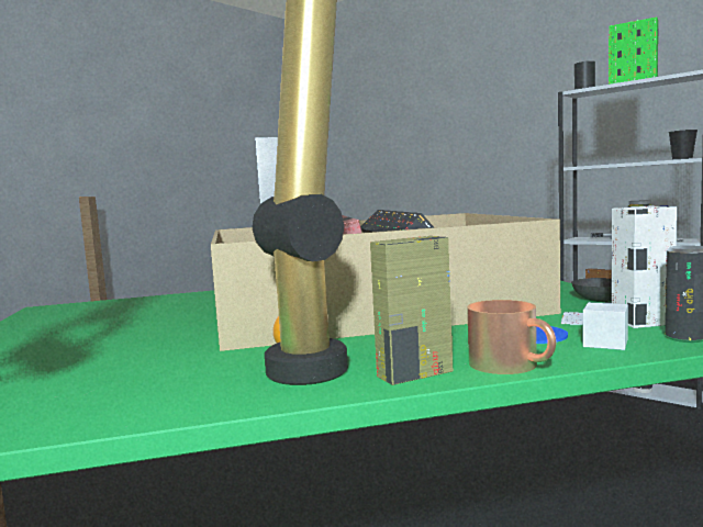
Is the mug near (505, 336) farther from the camera than the box near (642, 261)? no
Pixel (288, 286) is how far from the camera? In inches, please. Reply in plain English. The camera is separated from pixel (288, 286) by 28.5 in.
Tell me how far into the scene the bowl near (593, 292) sits, measured from the camera. In inches, please. Reply in plain English. Looking through the camera, the bowl near (593, 292) is about 42.5 in away.
